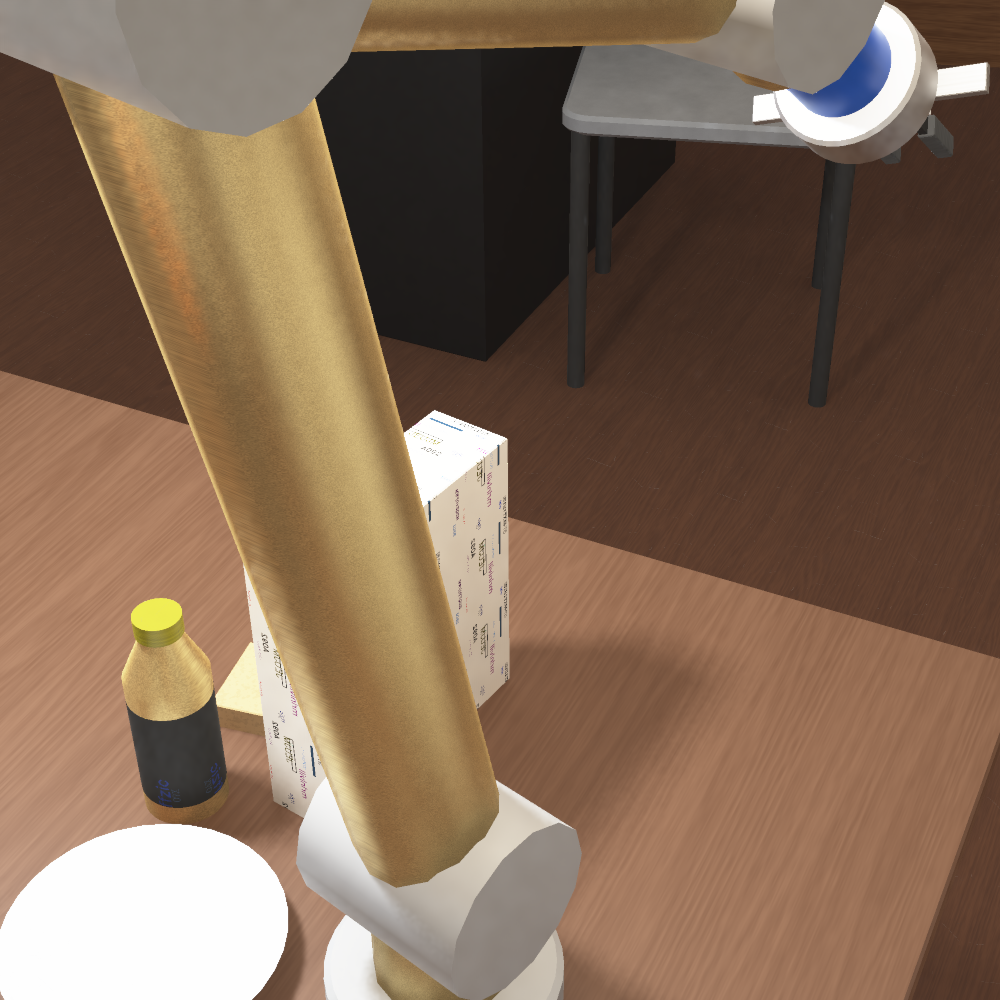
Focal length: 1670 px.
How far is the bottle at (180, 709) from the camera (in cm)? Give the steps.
Physical span: about 5.2 cm
Opposite edges: (129, 717), (216, 704)
Span in pixels = sqrt((216 - 129)^2 + (717 - 704)^2) = 88 px
Depth = focal length * physical span / span in pixels = 1670 * 5.2 / 88 = 98.7 cm
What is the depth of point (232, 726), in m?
1.119
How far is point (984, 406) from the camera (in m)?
2.598
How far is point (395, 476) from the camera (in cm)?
65.4
